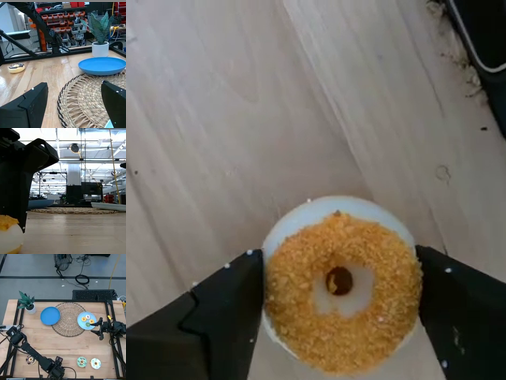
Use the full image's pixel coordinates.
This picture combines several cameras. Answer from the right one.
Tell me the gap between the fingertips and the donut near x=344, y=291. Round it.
roughly 2 centimeters

